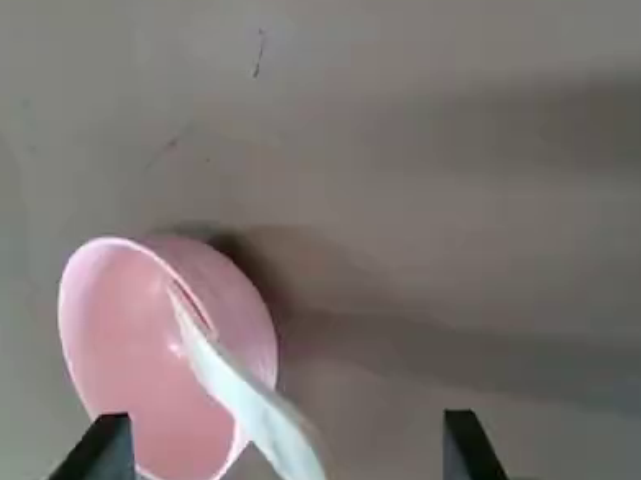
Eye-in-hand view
What's the as-the-crow-flies distance from the point at (x=490, y=107) to the point at (x=392, y=369) in meters? Number only.
Answer: 0.120
How far away from the viewer does the point at (x=572, y=215) sit in meters? Number only.
Answer: 0.211
Determine the distance from the point at (x=400, y=89) to the point at (x=307, y=30). I need it in meters. Number only.
Answer: 0.049
Find the distance between the point at (x=136, y=182) and the point at (x=572, y=215). I need it in meters. Number only.
Answer: 0.228
farther from camera: the point at (x=392, y=369) than the point at (x=400, y=89)? (yes/no)
Answer: yes
